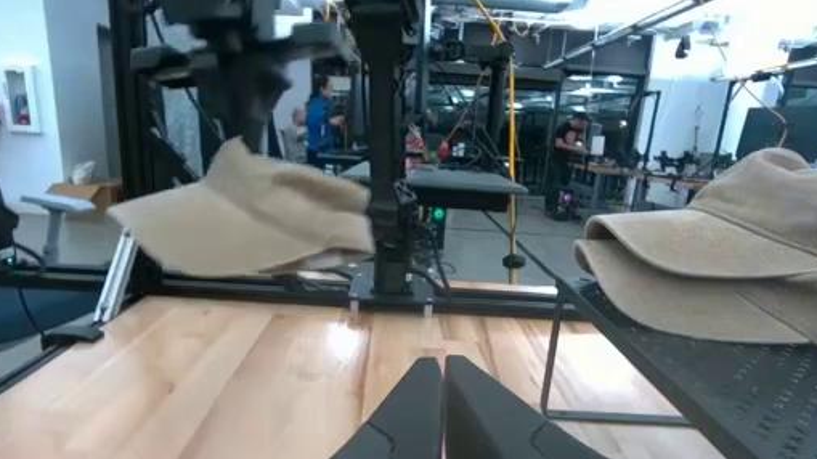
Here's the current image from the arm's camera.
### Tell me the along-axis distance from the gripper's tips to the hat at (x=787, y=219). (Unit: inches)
Something like 8.9 in.

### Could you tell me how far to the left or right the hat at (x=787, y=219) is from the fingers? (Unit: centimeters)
Best guess: 23.5 cm right.

